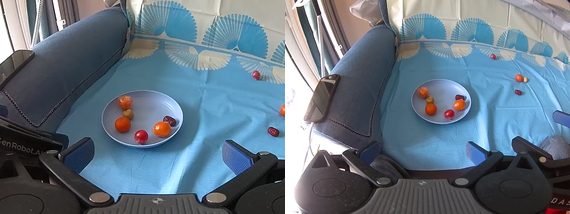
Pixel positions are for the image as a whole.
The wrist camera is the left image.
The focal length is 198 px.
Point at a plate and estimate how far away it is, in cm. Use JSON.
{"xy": [149, 102], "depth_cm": 54.2}
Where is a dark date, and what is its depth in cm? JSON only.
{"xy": [273, 131], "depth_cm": 43.2}
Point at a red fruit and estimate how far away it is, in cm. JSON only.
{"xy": [256, 74], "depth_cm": 62.9}
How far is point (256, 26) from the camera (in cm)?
68.5
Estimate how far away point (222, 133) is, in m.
0.45
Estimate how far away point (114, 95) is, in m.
0.57
